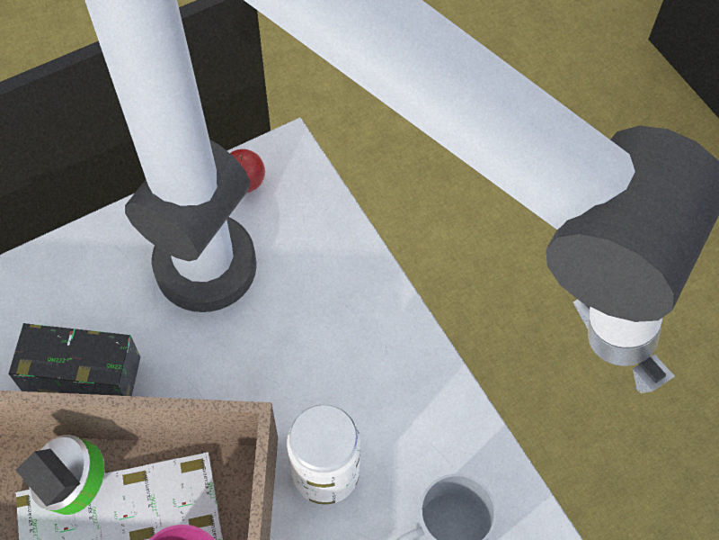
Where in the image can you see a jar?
[324,454]

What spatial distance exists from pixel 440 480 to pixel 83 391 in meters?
0.439

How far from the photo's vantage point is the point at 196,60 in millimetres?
1490

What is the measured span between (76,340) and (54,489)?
0.203 metres

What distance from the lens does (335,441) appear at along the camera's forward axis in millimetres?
1121

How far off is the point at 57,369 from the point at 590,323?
25.20 inches

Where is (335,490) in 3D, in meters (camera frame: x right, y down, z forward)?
(-0.027, 0.247, 1.172)

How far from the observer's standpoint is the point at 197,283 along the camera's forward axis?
1.318m

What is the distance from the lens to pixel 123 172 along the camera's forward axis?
1.610m

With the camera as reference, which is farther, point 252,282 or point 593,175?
point 252,282

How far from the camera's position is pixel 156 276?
1324 millimetres

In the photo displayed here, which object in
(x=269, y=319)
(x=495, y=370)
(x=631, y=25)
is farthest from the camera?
(x=631, y=25)

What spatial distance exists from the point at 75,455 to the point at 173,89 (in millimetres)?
436

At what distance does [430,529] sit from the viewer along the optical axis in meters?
1.207

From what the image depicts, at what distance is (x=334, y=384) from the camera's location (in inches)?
50.91

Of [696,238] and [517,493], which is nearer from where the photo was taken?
[696,238]

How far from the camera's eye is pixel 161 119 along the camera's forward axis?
1019 mm

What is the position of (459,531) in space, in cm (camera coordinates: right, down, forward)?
(11.6, 30.2, 120.6)
